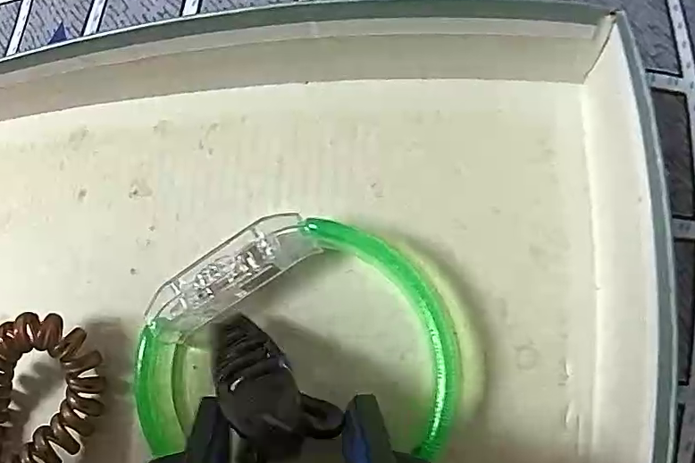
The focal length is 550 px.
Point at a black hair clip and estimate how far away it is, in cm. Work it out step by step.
Location: (256, 389)
Opposite edges: (233, 319), (296, 455)
Size in pixels = √((296 − 233)² + (455 − 319)²) = 150 px
Real size ≈ 3.5 cm
Distance from the camera = focal length × real size / size in pixels = 550 × 3.5 / 150 = 12.8 cm
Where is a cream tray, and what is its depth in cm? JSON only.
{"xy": [625, 168], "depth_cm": 10.5}
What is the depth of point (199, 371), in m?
0.140
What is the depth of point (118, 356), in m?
0.149
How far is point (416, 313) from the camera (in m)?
0.131
